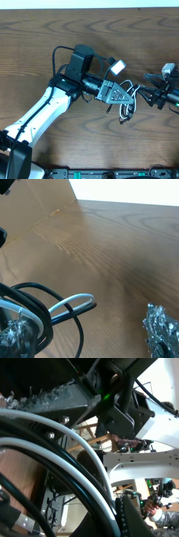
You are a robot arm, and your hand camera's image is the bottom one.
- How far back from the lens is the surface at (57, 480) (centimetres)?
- approximately 41.6 centimetres
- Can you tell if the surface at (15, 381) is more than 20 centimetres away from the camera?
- no
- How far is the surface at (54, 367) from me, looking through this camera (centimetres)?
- approximately 12.7 centimetres
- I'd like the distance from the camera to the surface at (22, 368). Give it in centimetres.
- approximately 13.7 centimetres
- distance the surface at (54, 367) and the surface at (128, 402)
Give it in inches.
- approximately 4.8 inches
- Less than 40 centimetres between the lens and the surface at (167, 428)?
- yes
